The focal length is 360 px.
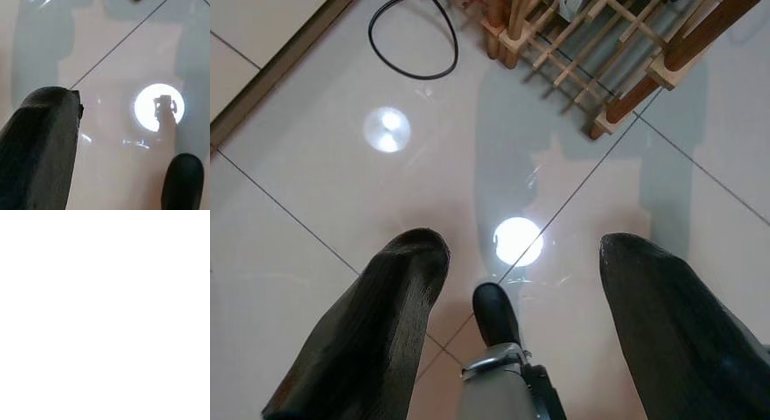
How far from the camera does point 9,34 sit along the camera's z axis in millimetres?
717

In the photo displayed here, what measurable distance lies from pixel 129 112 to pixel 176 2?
9.08 inches

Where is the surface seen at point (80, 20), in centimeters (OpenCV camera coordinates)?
(-4.7, -16.6, 69.1)

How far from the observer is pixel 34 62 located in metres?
0.710

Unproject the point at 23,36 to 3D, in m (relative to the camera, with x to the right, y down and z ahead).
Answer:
(-0.160, -0.137, 0.712)

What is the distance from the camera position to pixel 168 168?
2.187ft

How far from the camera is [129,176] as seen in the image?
684 mm

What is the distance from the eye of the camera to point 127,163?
68.4cm

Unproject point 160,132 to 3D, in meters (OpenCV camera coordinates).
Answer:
(0.107, 0.050, 0.669)

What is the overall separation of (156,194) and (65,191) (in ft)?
2.007

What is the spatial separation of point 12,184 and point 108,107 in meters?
0.622

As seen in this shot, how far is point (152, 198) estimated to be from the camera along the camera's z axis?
0.678 metres

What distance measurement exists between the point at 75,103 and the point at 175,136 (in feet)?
1.925

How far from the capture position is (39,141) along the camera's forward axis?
0.072 m

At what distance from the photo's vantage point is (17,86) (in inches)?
28.28

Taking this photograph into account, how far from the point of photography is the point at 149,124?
0.671 metres
